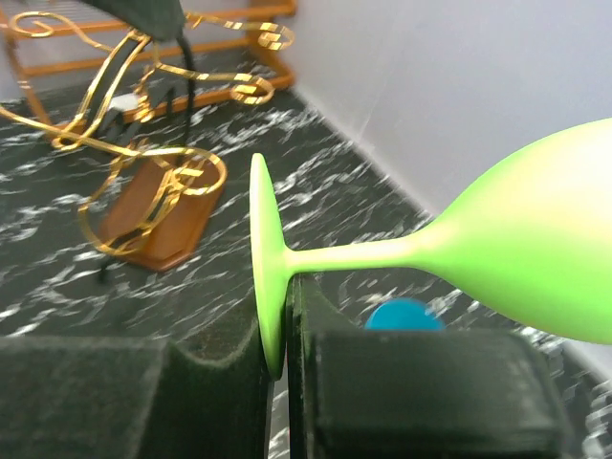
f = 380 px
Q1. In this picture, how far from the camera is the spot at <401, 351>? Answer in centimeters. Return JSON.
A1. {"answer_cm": 3.4}

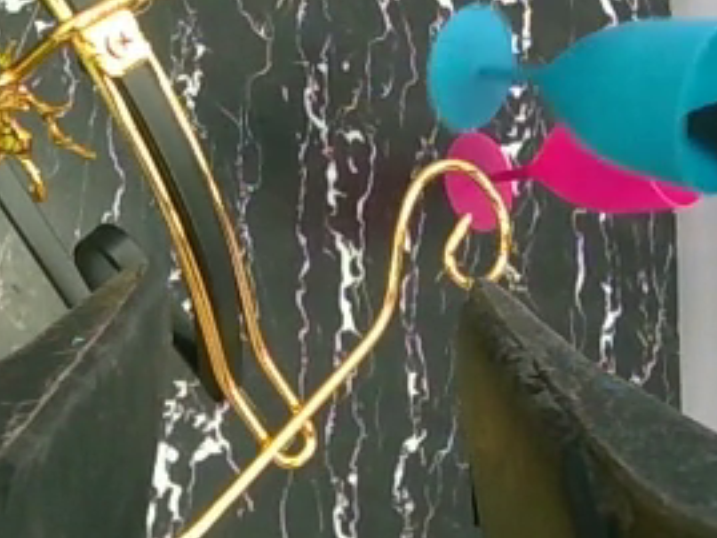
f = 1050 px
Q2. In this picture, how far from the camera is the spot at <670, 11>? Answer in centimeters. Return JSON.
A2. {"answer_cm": 99.5}

